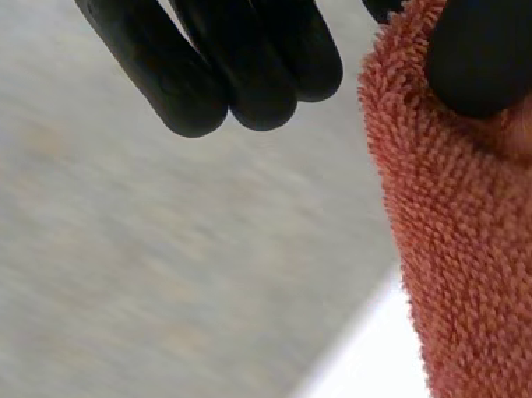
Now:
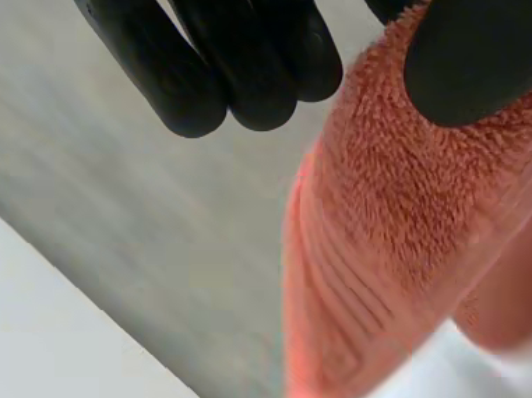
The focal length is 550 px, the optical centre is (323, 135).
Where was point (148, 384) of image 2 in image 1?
out of view
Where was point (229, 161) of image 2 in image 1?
[21, 289]
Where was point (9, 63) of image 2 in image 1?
out of view
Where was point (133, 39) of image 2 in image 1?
on the gripper
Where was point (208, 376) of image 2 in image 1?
out of view
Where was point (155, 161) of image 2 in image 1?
out of view
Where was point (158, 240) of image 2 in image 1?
out of view
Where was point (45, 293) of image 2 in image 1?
out of view
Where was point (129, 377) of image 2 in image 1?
out of view
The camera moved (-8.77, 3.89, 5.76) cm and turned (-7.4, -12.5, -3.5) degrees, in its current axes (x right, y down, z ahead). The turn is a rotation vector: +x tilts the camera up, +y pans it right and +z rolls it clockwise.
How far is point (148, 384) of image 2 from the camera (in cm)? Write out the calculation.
In image 1: out of view, so can't triangulate
Estimated depth: about 52.2 cm
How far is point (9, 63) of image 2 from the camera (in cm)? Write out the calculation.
In image 1: out of view, so can't triangulate
Estimated depth: about 52.4 cm
